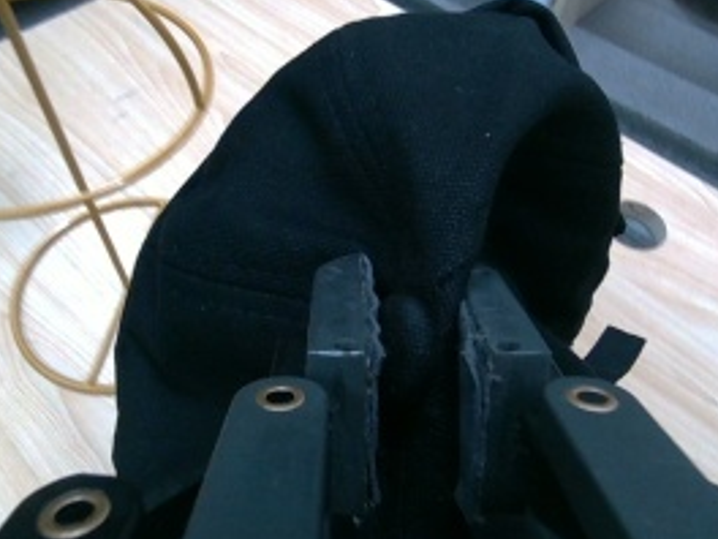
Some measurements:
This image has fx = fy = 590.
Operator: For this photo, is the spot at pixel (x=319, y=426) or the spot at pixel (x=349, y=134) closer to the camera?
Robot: The spot at pixel (x=319, y=426).
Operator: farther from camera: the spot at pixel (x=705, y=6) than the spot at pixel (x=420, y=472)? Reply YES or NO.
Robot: YES.
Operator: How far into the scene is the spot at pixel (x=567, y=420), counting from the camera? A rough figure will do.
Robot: 7 cm.
